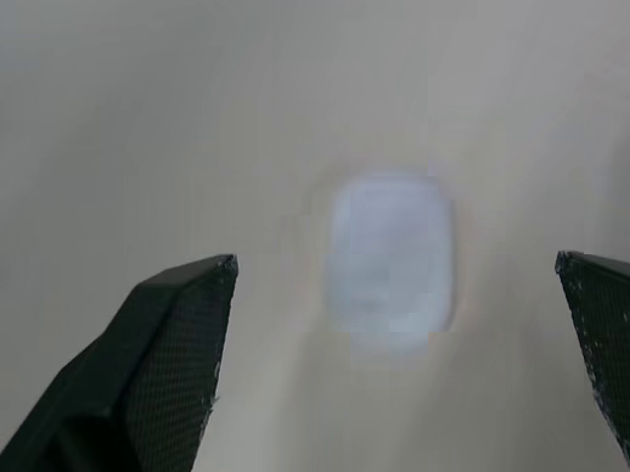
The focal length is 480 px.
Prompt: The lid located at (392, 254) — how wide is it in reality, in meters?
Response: 0.034 m

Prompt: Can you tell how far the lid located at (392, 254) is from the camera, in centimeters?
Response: 13.0 cm

